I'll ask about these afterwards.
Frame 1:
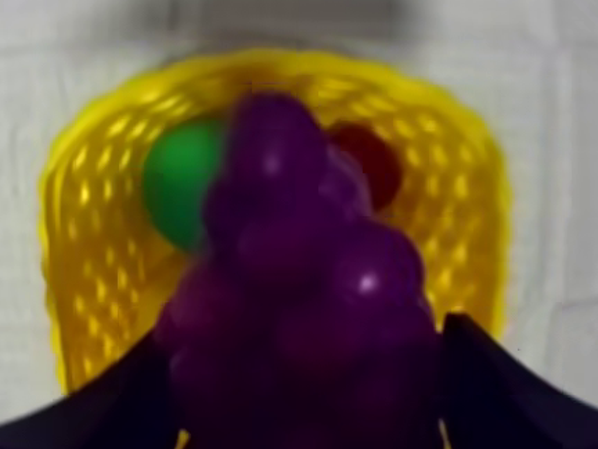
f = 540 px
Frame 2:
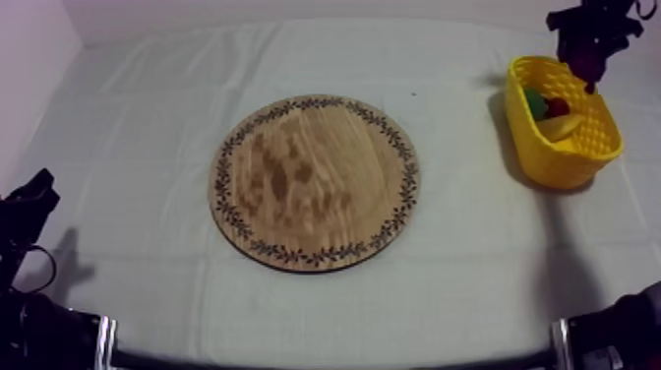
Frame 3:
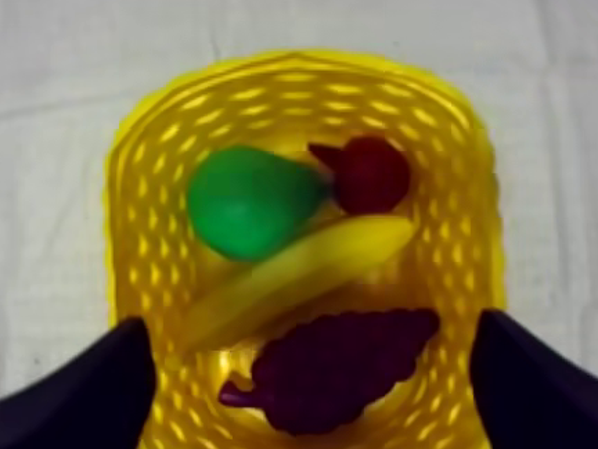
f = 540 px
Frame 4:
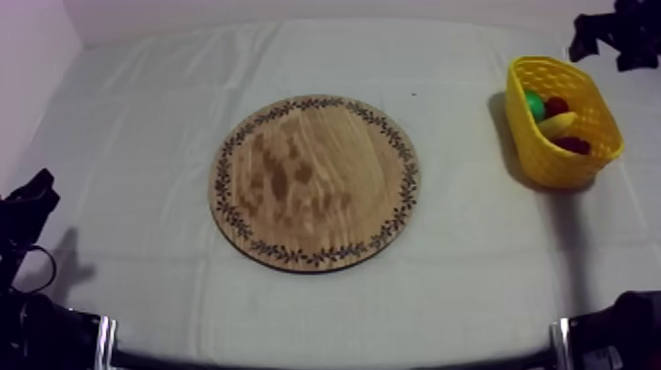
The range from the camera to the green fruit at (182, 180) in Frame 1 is 22.7 cm.
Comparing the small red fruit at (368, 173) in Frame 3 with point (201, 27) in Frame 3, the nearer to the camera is the small red fruit at (368, 173) in Frame 3.
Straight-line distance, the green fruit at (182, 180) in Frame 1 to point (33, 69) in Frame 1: 12.8 cm.
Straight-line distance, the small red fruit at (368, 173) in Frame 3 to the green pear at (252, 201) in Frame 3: 6.7 cm.
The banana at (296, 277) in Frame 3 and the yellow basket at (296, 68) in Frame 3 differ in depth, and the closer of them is the yellow basket.
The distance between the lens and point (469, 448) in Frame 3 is 22.9 cm.
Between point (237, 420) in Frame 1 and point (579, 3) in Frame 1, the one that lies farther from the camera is point (579, 3) in Frame 1.
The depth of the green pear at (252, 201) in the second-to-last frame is 28.1 cm.
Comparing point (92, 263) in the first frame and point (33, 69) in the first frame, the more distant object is point (33, 69) in the first frame.
